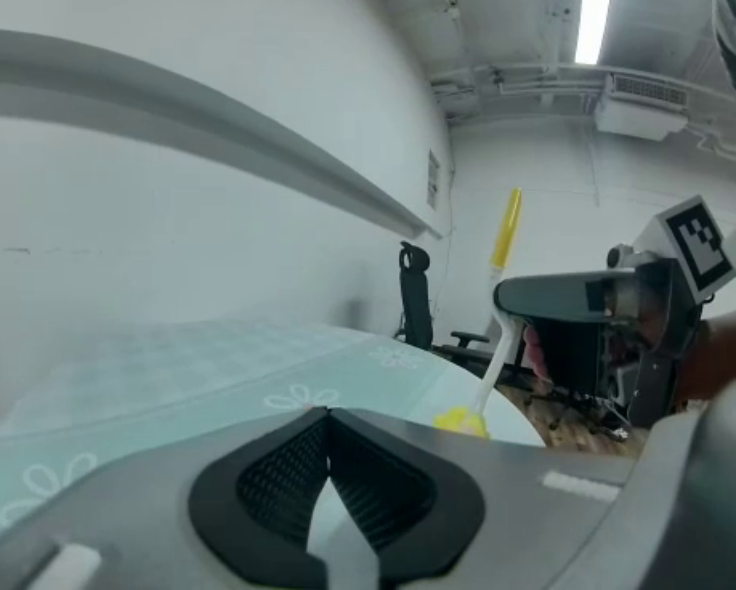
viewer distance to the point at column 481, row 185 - 282 cm.
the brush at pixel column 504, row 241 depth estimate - 19 cm.
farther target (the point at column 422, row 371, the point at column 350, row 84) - The point at column 350, row 84.
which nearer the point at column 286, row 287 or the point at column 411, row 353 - The point at column 411, row 353.
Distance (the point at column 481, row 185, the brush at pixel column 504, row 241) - 323 cm.
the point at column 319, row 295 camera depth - 134 cm.
